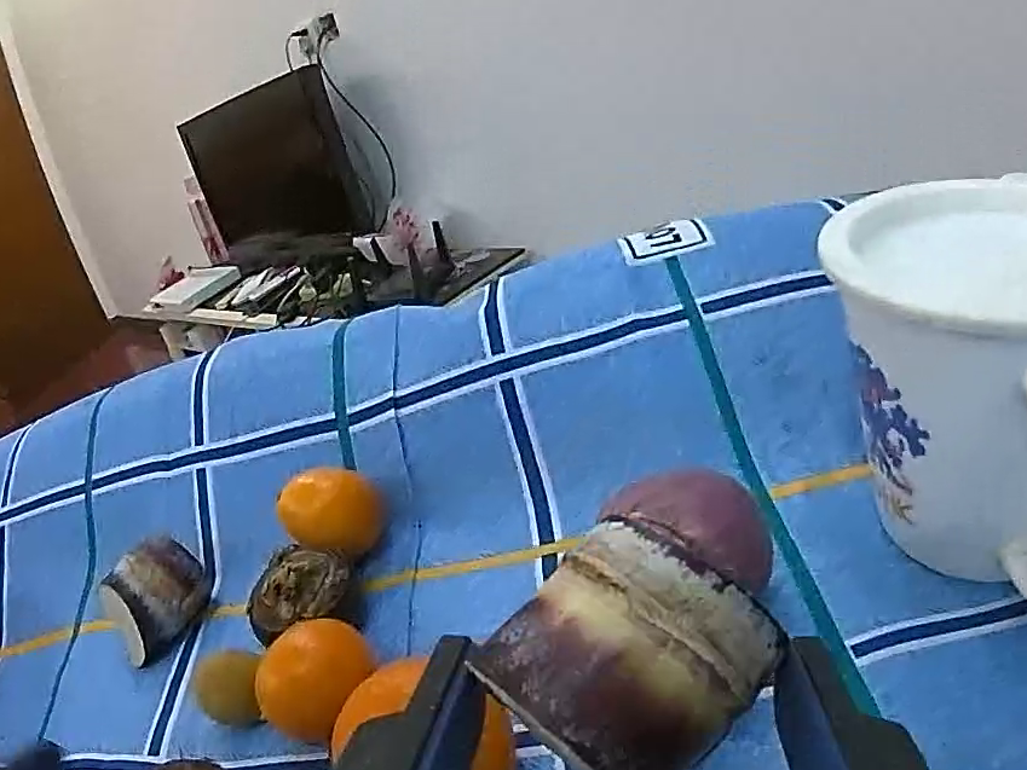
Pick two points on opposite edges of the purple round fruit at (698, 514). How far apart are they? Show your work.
Actual span ≈ 4.3 cm
Edges: (633, 482), (772, 550)
Span in pixels = √((772 - 633)² + (550 - 482)²) = 155 px
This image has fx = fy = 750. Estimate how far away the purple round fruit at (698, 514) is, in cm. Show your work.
Depth = focal length · actual span / span in pixels = 750 · 4.3 / 155 = 20.8 cm
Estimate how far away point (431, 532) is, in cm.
28.3
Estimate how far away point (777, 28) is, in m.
1.002
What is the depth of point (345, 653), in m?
0.206
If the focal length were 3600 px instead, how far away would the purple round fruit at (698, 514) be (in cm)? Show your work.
Depth = focal length · actual span / span in pixels = 3600 · 4.3 / 155 = 99.9 cm
